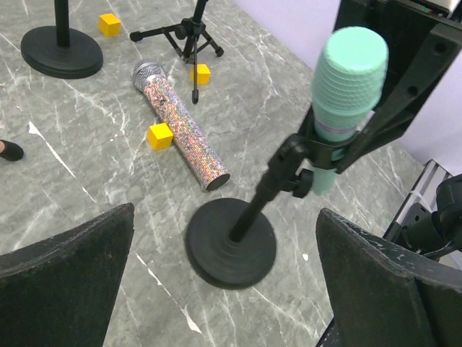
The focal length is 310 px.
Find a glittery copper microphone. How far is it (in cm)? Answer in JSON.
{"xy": [149, 81], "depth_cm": 45.7}
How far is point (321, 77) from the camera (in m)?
0.193
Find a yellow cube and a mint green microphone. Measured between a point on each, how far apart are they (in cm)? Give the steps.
Yellow cube: at (160, 135), depth: about 42.1 cm
Mint green microphone: at (351, 64), depth: about 17.6 cm
Difference across the image: about 16.9 cm
Depth difference = 42.1 - 17.6 = 24.5 cm
Total distance = sqrt(difference across the image^2 + depth difference^2) = sqrt(16.9^2 + 24.5^2) = 29.8 cm
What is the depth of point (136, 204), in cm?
37.8
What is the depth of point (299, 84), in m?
0.690
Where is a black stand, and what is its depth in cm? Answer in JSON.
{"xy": [65, 57], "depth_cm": 45.3}
